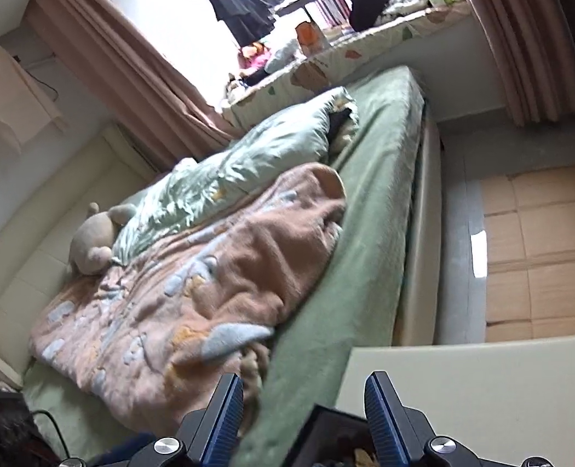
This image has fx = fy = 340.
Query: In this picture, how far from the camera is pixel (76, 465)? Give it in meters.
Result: Somewhere near 0.06 m.
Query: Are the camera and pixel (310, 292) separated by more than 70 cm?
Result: nope
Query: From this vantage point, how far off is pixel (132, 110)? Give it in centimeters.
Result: About 201 cm from the camera.
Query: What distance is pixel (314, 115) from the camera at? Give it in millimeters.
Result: That's 898 mm.
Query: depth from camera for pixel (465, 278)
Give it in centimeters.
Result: It's 88 cm away.
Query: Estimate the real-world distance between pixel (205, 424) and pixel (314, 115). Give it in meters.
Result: Straight line: 0.91 m.
